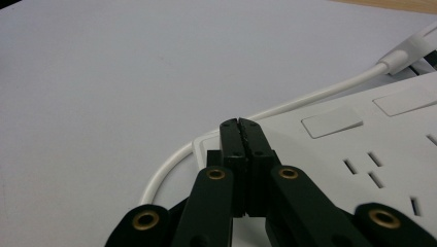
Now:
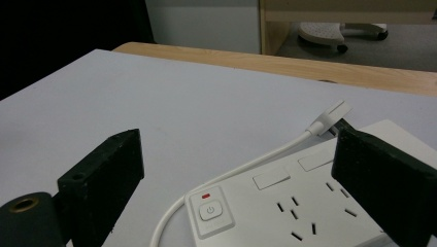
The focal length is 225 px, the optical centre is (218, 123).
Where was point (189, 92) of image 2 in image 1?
[203, 17]
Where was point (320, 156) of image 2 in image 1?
[411, 96]
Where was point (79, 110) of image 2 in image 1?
[64, 34]
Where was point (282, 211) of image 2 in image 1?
[355, 173]
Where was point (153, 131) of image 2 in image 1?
[154, 60]
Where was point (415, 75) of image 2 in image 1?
out of view
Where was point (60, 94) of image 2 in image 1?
[42, 16]
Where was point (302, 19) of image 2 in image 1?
out of view
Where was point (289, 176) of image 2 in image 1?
[361, 122]
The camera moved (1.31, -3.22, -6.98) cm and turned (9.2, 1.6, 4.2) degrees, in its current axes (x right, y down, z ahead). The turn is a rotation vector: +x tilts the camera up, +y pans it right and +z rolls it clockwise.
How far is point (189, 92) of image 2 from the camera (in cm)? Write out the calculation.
Same point in image 1: (203, 17)
Lens distortion: small
With the camera's turn undone = (203, 17) rotated by (-9.2, -1.6, -4.2) degrees = (192, 60)
Disparity in y = 60 − 92 = -32 px
Pixels from centre = 60 − 123 = -63 px
Depth = (focal length × move down − pixels from centre × move ahead) ÷ disparity = (225 × (-3.22) − (-63) × (-6.98)) ÷ (-32) = (-724.5 − 439.74) ÷ (-32) = -1164.24 ÷ (-32) = 36.4 cm
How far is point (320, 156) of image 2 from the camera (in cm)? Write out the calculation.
Same point in image 1: (411, 96)
Lens distortion: small
With the camera's turn undone = (411, 96) rotated by (-9.2, -1.6, -4.2) degrees = (397, 119)
Disparity in x = 397 − 320 = 77 px
Pixels from centre = 397 − 218 = 179 px
Depth = (focal length × move right − pixels from centre × move ahead) ÷ disparity = (225 × 1.31 − 179 × (-6.98)) ÷ 77 = (294.75 − (-1249.42)) ÷ 77 = 1544.17 ÷ 77 = 20.1 cm
